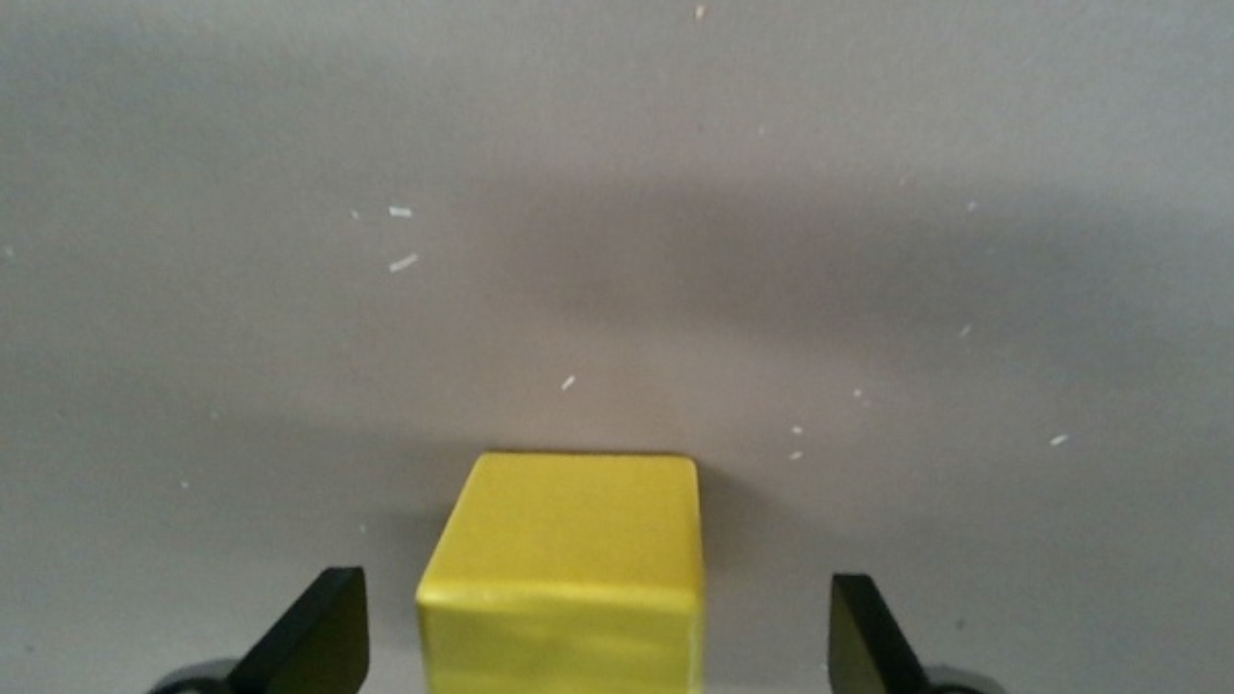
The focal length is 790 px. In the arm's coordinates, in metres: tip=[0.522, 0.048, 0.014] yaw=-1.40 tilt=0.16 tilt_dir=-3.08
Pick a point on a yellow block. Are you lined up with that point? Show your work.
Yellow block: pixel (568, 615)
Where the gripper would land: (605, 592)
Gap right in the image ≈ -0.005 m
Gap up in the image ≈ 0.012 m (as if seen from straight overhead; perspective puts the point's pixel below the landing spot)
Image right, in the arm's axes = (cos(yaw), sin(yaw)) = (cos(-1.40), sin(-1.40)) = (0.170, -0.985)
Image up, in the arm's axes = (-sin(yaw), cos(yaw)) = (0.985, 0.170)
Move = gap right × image right + gap up × image up = -0.005 × (0.170, -0.985) + 0.012 × (0.985, 0.170) = (0.011, 0.007) m
Target = tip + move = (0.522, 0.048) + (0.011, 0.007) = (0.533, 0.055) m
Distance to move = √(0.011² + 0.007²) = 0.013 m
Lined up (within 0.02 m)? 0.013 < 0.02, so yes
